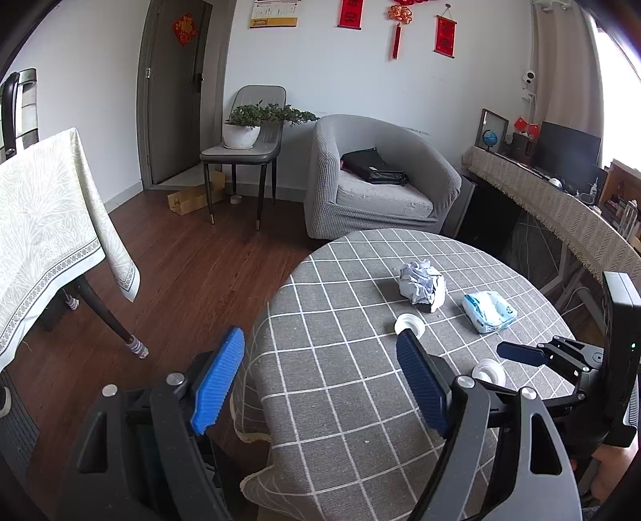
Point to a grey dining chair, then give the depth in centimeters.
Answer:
[257,153], 115.7 centimeters

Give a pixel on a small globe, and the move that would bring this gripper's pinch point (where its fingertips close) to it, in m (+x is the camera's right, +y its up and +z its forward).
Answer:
(490, 138), offset (1.157, 0.888, 1.056)

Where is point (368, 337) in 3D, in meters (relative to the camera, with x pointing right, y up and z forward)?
(0.048, -0.069, 0.227)

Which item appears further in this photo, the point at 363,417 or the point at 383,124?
the point at 383,124

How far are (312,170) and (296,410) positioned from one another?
103.3cm

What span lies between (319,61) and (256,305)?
147.1 centimetres

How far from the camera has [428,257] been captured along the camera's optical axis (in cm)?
36.1

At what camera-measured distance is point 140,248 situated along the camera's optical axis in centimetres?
110.3

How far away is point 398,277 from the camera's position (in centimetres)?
31.0

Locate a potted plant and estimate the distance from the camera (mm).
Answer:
(244, 128), 1140 mm

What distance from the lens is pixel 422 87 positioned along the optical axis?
1.165m

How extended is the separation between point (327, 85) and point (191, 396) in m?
1.663

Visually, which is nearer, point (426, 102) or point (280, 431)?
point (280, 431)

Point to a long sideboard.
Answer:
[561,209]

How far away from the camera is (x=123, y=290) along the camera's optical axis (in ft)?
1.510

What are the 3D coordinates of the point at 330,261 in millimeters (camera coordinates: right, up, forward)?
(16, 6, 317)

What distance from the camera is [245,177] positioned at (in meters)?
1.658

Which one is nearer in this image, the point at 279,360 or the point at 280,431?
the point at 280,431

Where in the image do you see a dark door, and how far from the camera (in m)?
(172, 92), 1.609 m

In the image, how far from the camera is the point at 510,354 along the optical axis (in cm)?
17.3

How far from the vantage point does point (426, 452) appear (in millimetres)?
135

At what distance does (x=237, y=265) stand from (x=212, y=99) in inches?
85.29

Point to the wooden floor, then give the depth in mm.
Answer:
(192, 273), 1020 mm
